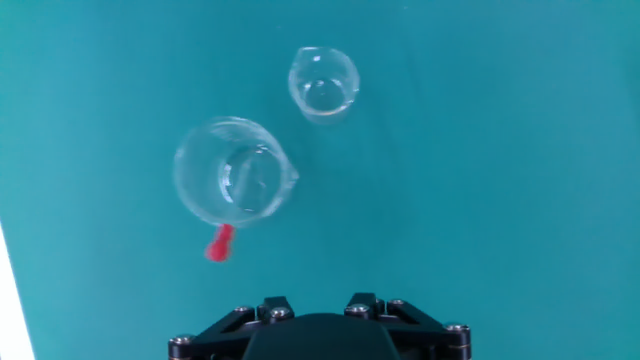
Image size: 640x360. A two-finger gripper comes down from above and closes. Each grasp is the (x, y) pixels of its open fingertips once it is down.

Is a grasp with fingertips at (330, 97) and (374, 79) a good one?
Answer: Yes

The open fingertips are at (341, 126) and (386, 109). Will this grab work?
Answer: No

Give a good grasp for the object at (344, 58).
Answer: [[335, 86], [365, 75]]

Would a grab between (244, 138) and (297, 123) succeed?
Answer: No

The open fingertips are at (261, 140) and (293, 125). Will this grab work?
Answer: No

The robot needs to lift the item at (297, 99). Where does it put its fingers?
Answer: [[285, 106], [313, 93]]

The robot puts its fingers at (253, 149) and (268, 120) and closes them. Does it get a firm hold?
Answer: Yes

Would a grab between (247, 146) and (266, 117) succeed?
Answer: Yes

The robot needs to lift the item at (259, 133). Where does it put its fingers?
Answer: [[247, 145], [269, 118]]

